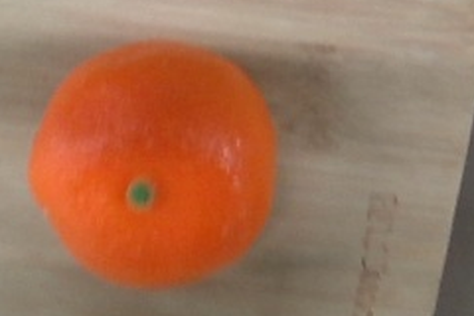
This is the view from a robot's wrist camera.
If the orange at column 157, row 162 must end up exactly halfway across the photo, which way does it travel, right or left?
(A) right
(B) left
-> A
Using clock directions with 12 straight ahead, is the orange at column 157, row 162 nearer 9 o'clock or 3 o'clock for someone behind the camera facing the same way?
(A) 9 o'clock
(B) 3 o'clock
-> A
